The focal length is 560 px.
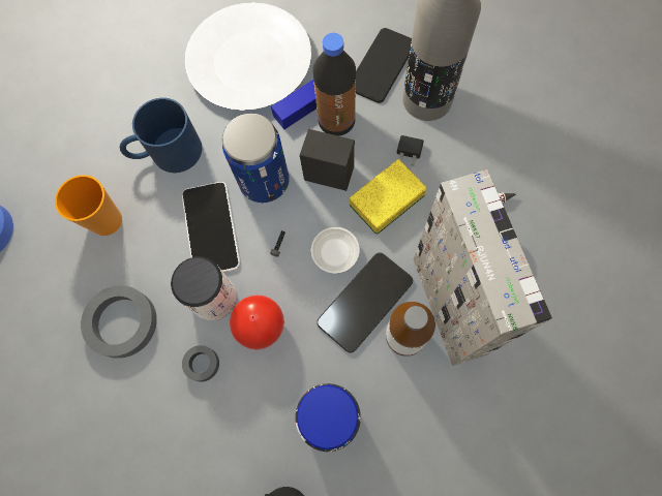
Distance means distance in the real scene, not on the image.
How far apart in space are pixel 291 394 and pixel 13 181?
1.996ft

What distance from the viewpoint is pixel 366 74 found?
101.4 centimetres

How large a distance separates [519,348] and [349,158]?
39.2 centimetres

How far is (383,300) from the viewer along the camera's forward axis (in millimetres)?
885

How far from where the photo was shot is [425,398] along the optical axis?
0.845m

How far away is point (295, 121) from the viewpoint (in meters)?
0.993

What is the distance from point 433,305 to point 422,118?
33.8 centimetres

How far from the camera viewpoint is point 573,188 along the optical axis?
3.088 ft

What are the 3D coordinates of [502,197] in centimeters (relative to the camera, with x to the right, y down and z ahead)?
(27.9, -8.2, 92.2)

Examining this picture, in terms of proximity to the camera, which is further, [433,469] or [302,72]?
[302,72]

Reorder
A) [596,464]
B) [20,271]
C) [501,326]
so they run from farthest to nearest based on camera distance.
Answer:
[20,271] → [596,464] → [501,326]

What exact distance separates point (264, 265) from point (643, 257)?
0.608m

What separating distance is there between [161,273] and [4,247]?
0.889ft

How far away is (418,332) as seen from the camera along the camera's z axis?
74.9 centimetres

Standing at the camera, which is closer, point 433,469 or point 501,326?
point 501,326

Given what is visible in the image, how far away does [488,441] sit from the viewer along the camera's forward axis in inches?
32.40

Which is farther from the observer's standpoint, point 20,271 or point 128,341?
point 20,271

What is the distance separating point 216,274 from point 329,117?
1.069 feet

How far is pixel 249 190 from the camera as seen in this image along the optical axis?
904 mm

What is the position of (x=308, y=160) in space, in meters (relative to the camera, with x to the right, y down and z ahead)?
(-0.035, -0.137, 0.883)

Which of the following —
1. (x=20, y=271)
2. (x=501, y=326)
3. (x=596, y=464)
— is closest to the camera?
(x=501, y=326)

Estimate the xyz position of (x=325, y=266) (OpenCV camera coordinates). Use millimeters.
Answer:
(-9, 29, 905)

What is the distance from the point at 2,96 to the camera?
3.397 ft
